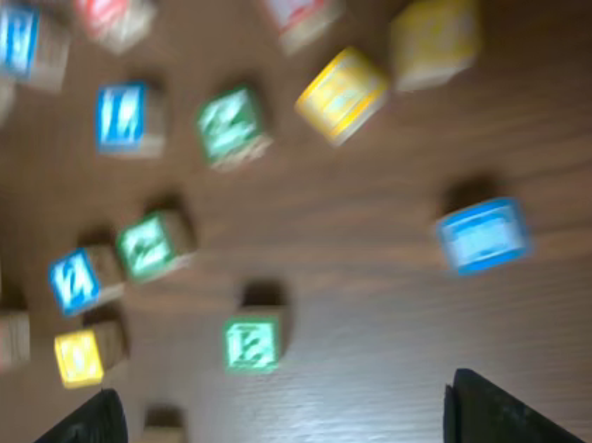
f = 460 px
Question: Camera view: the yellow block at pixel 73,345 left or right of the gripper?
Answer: left

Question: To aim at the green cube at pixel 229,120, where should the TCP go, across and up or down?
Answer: 1.0 inches left, 1.3 inches up

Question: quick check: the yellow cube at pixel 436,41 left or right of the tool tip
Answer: right

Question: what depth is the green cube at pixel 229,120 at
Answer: 9.9 inches

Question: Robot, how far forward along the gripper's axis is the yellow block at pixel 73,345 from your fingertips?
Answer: 6.4 inches

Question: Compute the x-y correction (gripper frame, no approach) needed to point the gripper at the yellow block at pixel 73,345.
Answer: 5.0 inches left, 4.0 inches down

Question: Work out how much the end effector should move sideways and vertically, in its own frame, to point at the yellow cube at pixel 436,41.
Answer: 3.1 inches right, 2.8 inches up

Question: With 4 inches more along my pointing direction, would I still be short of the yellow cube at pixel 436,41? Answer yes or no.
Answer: yes

